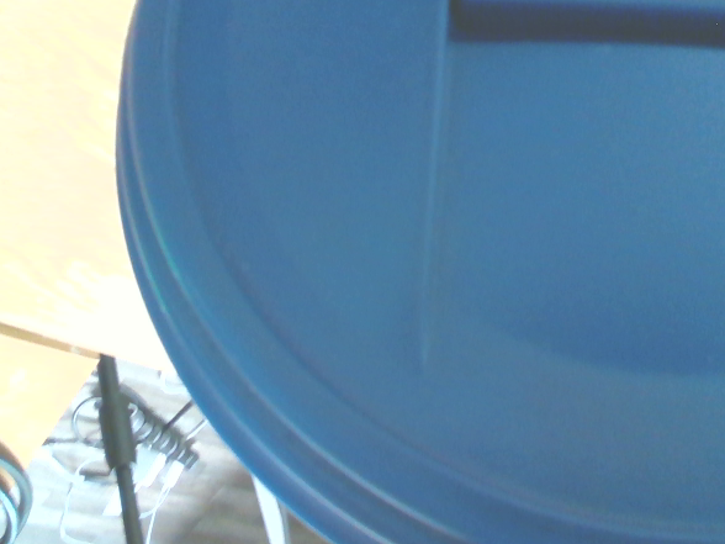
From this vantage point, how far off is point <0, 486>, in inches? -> 24.0 in.
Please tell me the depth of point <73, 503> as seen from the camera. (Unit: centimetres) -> 208.1 cm.
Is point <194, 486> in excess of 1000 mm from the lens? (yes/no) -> Yes.
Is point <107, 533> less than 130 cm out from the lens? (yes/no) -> No.
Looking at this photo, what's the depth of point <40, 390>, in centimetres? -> 58.8 cm.
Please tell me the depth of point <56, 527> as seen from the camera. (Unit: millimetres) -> 2118 mm.
